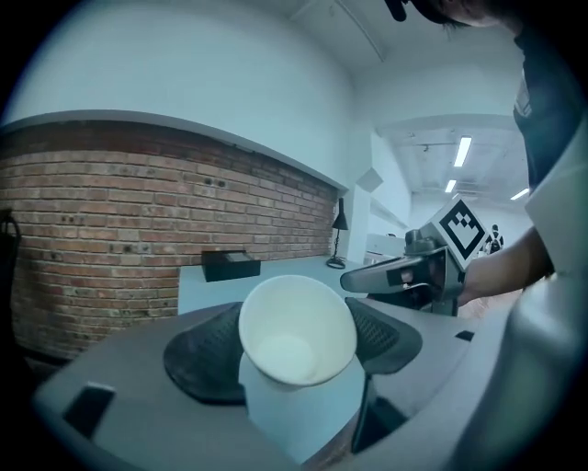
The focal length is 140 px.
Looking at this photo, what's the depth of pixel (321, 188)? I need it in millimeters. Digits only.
1212
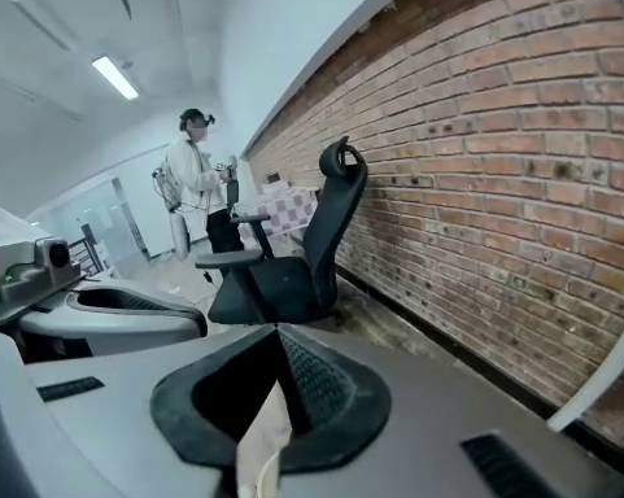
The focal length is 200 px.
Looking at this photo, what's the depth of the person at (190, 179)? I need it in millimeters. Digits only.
1088
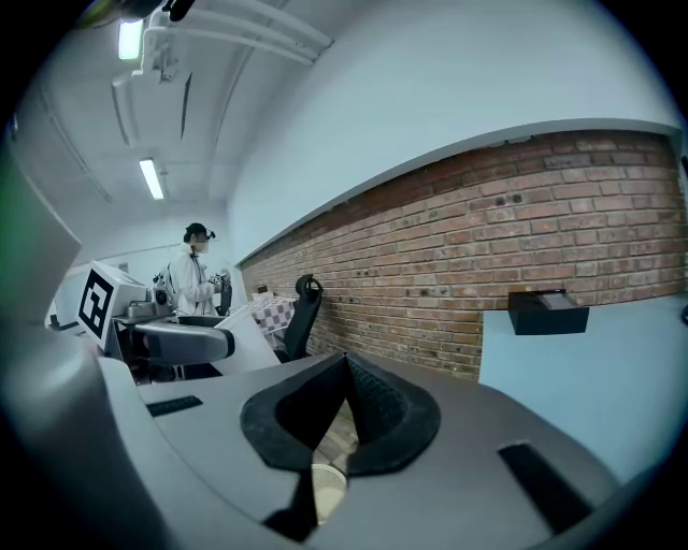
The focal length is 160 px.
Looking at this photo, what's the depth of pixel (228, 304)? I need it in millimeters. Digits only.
2558
